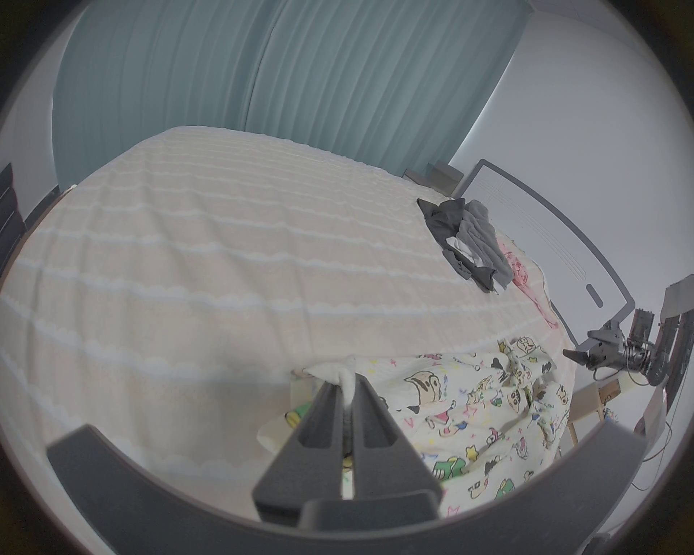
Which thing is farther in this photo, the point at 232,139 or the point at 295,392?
the point at 232,139

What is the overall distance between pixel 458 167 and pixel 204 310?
6.504 ft

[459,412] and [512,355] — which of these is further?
[512,355]

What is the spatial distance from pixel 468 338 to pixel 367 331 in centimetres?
20.3

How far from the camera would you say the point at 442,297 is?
0.336 meters

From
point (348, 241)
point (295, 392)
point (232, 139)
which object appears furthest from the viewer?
point (232, 139)

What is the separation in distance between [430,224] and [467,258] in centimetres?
18.9

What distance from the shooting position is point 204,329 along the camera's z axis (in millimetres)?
147

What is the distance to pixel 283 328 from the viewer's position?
7.15 inches

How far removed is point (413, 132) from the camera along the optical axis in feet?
3.882

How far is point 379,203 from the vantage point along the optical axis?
1.863 feet

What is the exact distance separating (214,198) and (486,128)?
1975 mm

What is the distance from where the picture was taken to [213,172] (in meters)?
0.345

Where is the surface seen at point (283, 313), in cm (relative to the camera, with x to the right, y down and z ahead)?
(-6.7, 3.8, 19.3)

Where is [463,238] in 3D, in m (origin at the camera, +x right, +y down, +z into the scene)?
(0.358, -0.120, 0.510)

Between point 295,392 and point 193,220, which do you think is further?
point 193,220

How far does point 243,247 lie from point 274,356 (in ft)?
0.508

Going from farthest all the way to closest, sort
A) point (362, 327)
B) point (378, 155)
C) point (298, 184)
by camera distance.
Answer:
point (378, 155) > point (298, 184) > point (362, 327)

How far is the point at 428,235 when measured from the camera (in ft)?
1.763

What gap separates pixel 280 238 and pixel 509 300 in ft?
2.215

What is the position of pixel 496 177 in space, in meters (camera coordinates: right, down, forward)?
(1.127, -0.752, 1.064)

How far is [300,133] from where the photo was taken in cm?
100.1

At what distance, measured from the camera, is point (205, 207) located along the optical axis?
0.257 m
